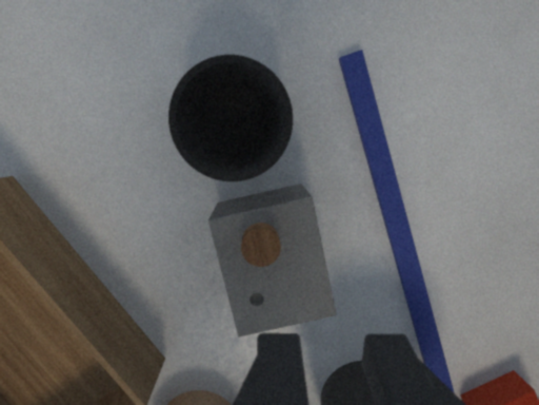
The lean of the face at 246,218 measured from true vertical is 88 degrees.
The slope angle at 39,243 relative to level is 90 degrees.
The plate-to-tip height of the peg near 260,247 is 1.1 cm.
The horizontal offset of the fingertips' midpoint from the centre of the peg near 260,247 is 1.5 cm.
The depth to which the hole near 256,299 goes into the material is 0.4 cm.
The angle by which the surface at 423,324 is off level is 0 degrees.
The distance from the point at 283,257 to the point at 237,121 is 7.9 cm.
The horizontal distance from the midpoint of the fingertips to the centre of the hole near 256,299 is 3.8 cm.
